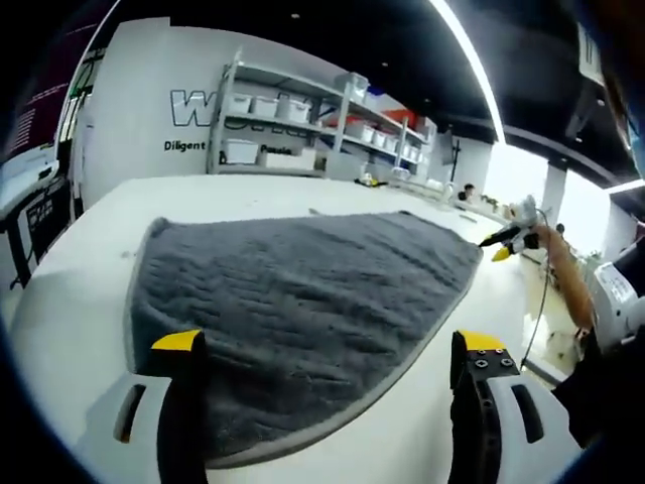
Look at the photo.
Where along the depth axis is the surface at (503, 186), counting from the camera in m? Round it.
Answer:
3.9 m
Give me the range from the camera to the surface at (209, 75). [m] Round it.
Answer:
1.7 m
In terms of distance to the camera, which is greater: the surface at (364, 360) or the surface at (204, 242)?
Answer:
the surface at (204, 242)
Guess how far the surface at (180, 278) is from the lens. [m] Round it.
Answer:
0.2 m
Based on this photo, what's the distance between the surface at (339, 144) and the surface at (209, 75) in m? Round it.
Answer:
2.0 m
Tell me if the surface at (211, 92) is nearer to the camera than 1 m. (Y/N)
Answer:
N
depth from camera for the surface at (339, 144)
[m] Round it.
Answer:
2.6 m
